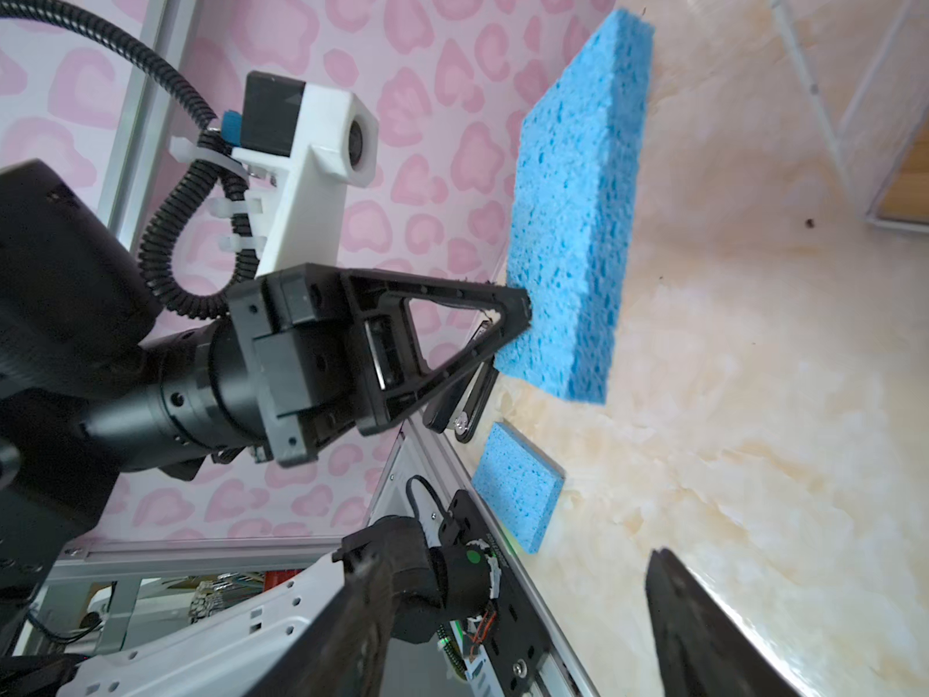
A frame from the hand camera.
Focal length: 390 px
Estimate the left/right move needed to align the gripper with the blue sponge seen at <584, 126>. 2.2 centimeters to the right.
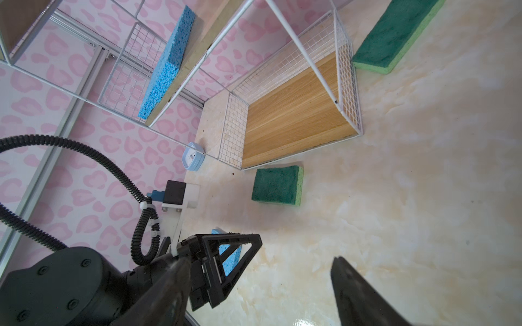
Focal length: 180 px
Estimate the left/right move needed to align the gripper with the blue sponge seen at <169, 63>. 11.0 centimeters to the left.
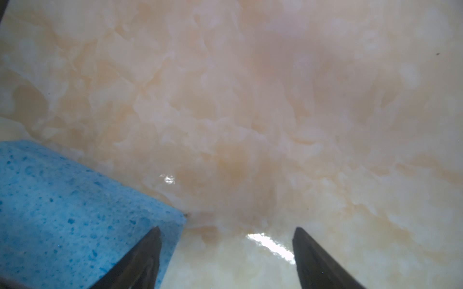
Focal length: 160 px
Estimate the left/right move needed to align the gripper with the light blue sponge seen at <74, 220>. 9.5 centimeters to the left.
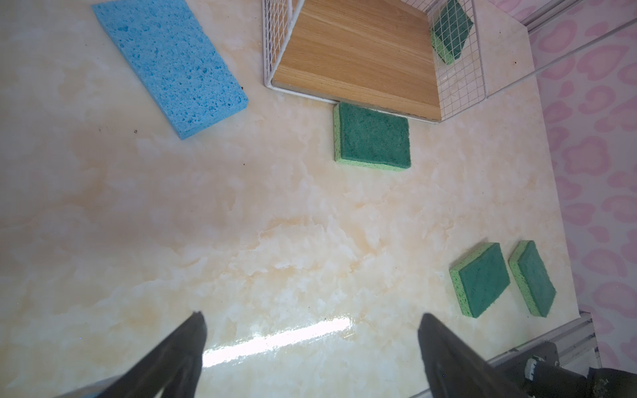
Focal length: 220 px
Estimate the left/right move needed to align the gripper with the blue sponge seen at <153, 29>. 14.6 centimeters to the left.
